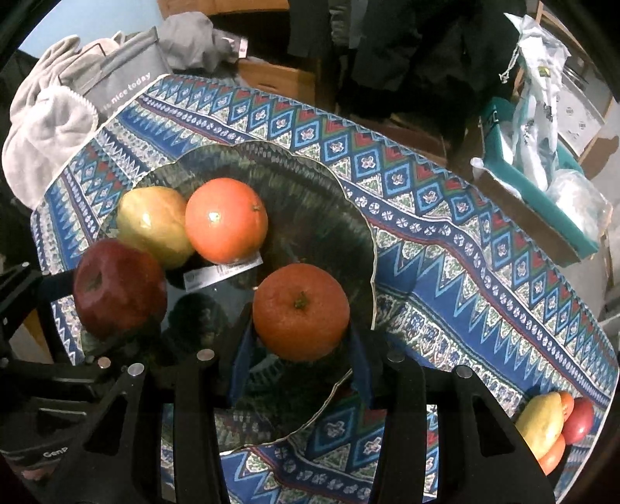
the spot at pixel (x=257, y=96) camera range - 26.6 cm
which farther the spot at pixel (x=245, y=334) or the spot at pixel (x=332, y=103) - The spot at pixel (x=332, y=103)
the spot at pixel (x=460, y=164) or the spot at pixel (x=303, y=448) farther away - The spot at pixel (x=460, y=164)
